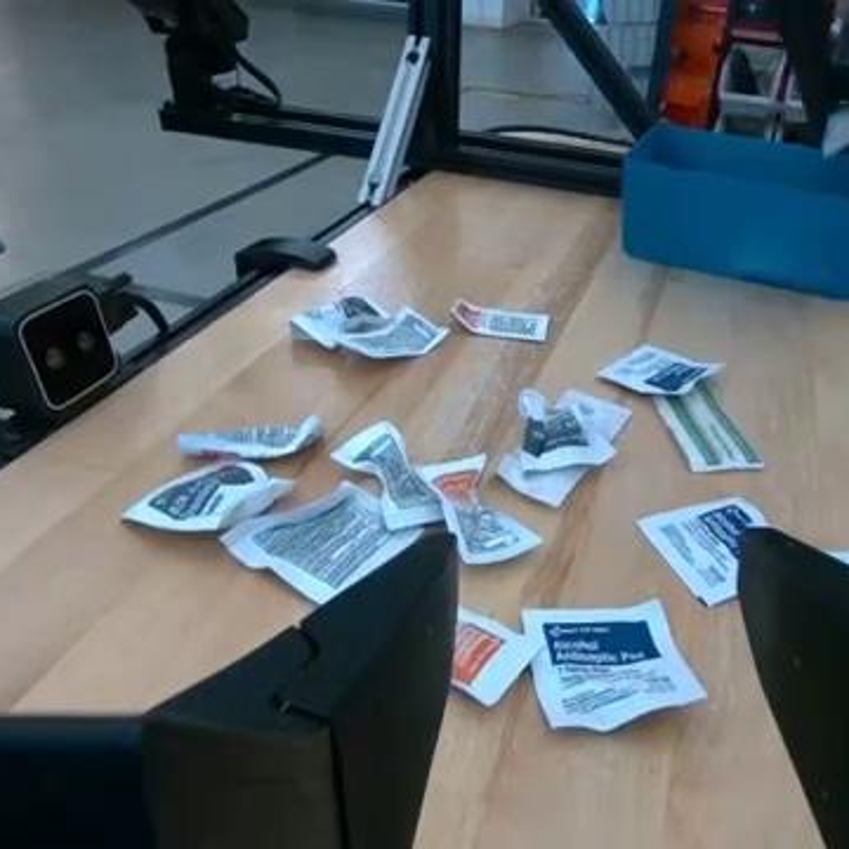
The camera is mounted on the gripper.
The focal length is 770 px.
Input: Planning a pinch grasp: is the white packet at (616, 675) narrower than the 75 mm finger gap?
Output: yep
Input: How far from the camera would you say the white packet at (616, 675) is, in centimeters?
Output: I'd say 24.2 cm.
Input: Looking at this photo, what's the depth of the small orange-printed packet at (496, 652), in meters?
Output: About 0.246 m from the camera.
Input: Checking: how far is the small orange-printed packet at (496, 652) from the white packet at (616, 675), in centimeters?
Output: Around 3.9 cm.
